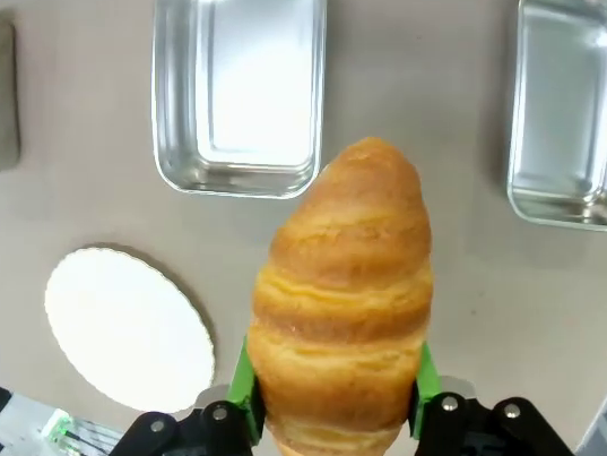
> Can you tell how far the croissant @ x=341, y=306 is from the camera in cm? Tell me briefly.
Close to 10.1 centimeters.
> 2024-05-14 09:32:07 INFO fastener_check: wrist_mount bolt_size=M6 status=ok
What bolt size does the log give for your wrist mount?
The log gives the wrist mount bolt size as M6.
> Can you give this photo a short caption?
Bread roll held above a table
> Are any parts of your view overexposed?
Yes, the white scallop-edged item at the lower left is washed out to nearly pure white.
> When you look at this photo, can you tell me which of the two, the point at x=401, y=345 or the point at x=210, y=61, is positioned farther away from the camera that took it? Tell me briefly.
The farther one is the point at x=210, y=61.
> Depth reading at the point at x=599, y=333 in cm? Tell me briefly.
34.3 centimeters.
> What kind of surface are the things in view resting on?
A plain greyish-beige tabletop
